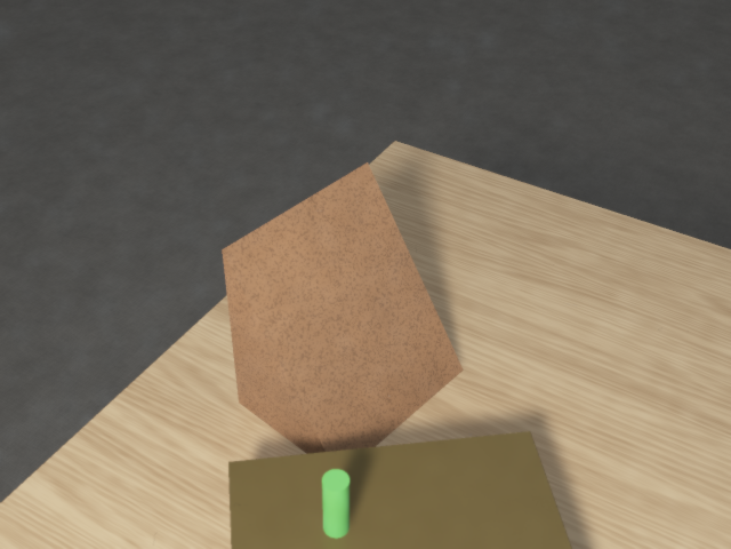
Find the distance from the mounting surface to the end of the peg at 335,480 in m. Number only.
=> 0.03
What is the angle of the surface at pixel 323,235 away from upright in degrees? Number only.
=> 35
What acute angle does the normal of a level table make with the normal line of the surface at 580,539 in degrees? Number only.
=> 0
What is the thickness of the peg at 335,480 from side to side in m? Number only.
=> 0.01
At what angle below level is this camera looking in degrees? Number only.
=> 40
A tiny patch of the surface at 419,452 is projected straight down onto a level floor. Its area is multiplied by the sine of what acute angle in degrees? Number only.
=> 90
